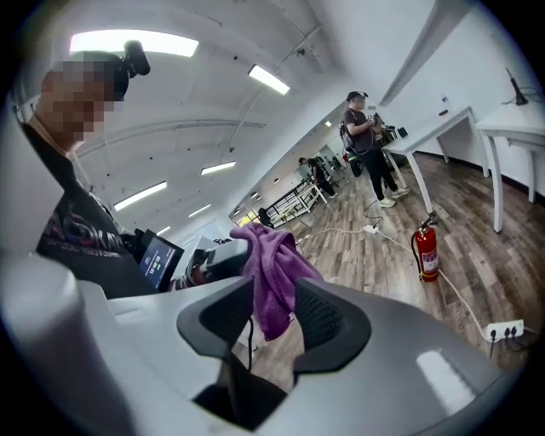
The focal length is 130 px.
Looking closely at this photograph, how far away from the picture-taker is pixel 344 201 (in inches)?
120.55

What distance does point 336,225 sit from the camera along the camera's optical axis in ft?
7.528

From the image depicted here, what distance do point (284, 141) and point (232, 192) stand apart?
3.164 metres

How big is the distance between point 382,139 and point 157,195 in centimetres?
760.3

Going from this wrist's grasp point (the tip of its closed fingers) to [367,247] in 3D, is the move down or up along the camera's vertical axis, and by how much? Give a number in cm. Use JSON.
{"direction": "down", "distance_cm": 31.1}

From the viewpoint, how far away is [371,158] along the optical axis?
4.698 ft

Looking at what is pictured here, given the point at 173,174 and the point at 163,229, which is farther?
the point at 163,229

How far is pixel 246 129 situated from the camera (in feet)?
11.884

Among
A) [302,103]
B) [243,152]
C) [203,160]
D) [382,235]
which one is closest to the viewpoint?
[382,235]

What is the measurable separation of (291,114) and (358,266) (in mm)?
4333

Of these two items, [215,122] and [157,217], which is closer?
[215,122]

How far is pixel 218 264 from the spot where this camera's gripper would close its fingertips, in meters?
0.076

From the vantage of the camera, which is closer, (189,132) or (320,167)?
(189,132)

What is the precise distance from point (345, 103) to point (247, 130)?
3.089 metres

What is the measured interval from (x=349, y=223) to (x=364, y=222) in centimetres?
30.6

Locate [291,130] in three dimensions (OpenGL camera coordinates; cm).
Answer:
(52.3, 273.8, -368.4)

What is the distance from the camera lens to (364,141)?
1.350 metres

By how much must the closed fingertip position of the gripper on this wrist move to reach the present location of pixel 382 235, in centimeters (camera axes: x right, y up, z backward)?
(124.9, -17.6, -111.9)

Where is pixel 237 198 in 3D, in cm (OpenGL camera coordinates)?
(-171.1, 75.5, -558.9)

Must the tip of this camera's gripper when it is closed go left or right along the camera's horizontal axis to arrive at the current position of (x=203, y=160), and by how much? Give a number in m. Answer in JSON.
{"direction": "left", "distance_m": 2.409}

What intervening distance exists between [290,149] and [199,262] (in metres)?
4.571

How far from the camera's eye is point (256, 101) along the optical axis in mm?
2734

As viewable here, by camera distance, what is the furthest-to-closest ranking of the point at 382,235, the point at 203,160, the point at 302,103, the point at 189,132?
the point at 203,160, the point at 302,103, the point at 189,132, the point at 382,235

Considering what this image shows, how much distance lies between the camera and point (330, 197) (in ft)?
13.736

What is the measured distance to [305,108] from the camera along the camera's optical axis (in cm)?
311.9

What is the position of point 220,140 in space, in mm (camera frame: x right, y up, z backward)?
(-1752, 2373, -3559)

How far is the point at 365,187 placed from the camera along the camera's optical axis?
2777mm
